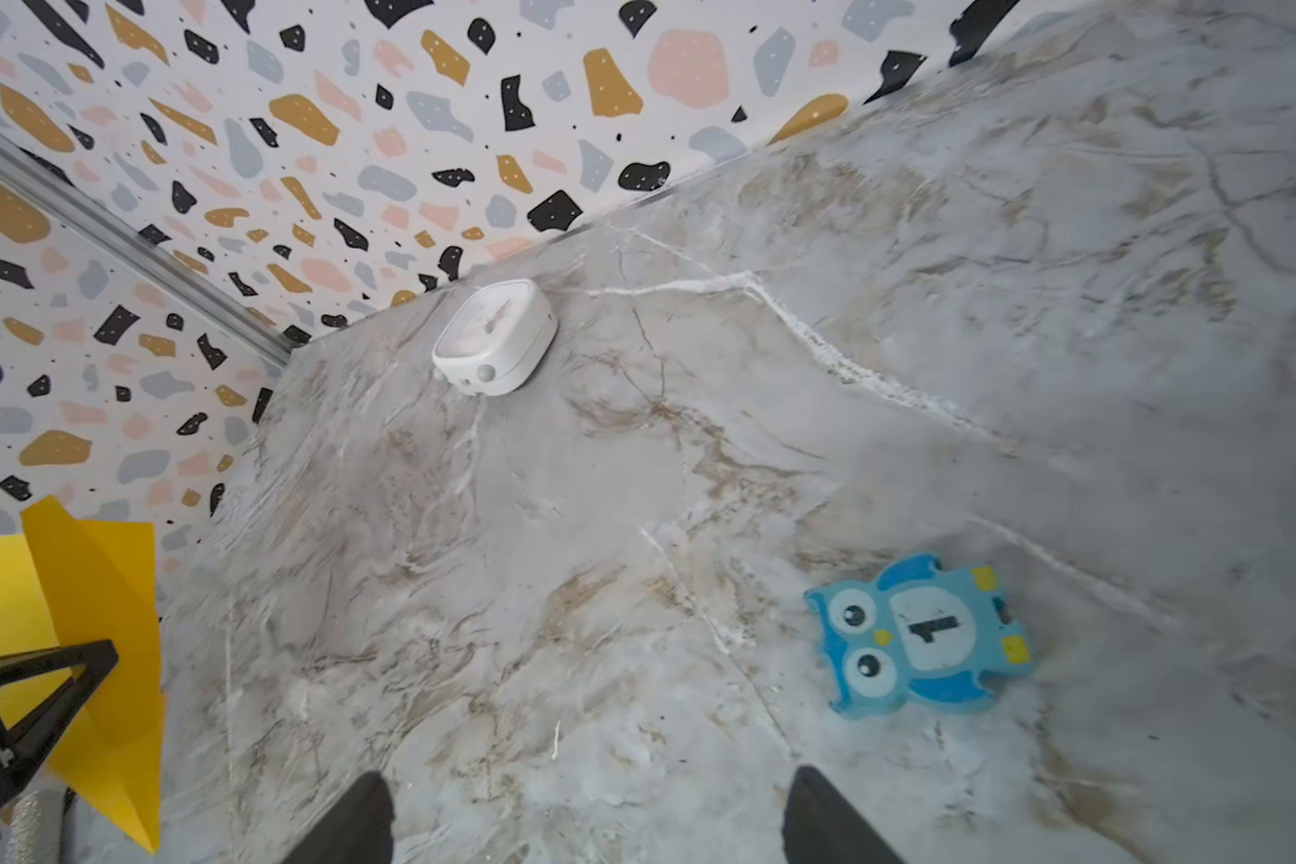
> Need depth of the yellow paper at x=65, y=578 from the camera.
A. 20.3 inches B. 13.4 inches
B
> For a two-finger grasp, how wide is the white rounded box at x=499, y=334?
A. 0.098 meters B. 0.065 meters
A
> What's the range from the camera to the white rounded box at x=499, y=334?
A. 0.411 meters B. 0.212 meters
A
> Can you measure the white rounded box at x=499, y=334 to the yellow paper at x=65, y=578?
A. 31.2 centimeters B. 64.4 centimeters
A
